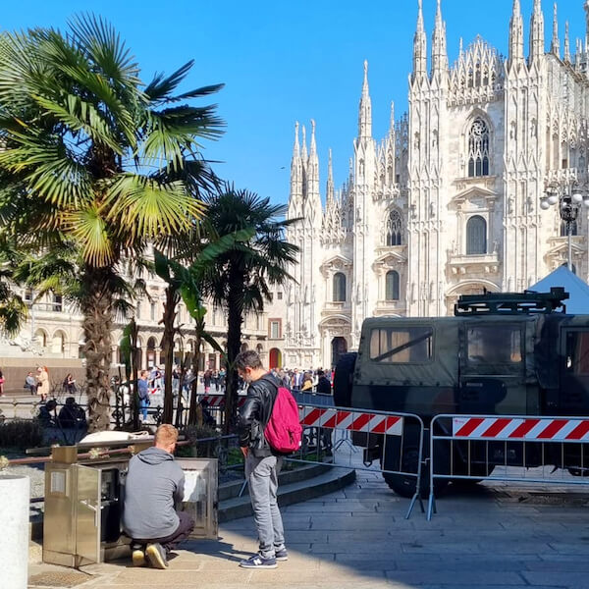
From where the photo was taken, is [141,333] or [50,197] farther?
[141,333]

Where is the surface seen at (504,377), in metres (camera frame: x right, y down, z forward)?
(2.25, 0.89, 9.04)

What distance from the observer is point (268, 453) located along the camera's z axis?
19.0 ft

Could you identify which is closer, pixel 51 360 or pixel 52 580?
pixel 52 580

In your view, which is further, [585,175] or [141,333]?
[141,333]

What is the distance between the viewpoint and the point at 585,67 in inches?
2190

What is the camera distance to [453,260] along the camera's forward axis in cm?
4691

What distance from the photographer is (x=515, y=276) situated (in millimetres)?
44562

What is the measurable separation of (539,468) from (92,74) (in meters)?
8.38

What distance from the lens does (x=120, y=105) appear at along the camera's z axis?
29.9ft

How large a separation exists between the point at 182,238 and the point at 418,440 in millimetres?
3877

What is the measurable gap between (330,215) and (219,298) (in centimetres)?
3703

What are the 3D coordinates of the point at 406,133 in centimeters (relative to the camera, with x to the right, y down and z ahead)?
(657, -938, 4922)

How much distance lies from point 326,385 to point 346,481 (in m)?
15.4

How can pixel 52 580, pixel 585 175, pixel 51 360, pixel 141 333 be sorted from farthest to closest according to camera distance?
pixel 141 333, pixel 585 175, pixel 51 360, pixel 52 580

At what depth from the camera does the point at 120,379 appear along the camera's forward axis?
15.3 m

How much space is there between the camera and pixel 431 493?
8.06 metres

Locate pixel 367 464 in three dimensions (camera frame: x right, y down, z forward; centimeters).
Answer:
(99, 230, 1137)

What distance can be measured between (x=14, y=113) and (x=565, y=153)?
40.1 meters

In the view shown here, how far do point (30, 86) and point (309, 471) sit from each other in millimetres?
5404

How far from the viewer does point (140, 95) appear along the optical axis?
9.55 meters

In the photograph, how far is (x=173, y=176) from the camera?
33.5 feet

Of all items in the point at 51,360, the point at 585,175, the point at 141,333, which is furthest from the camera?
the point at 141,333
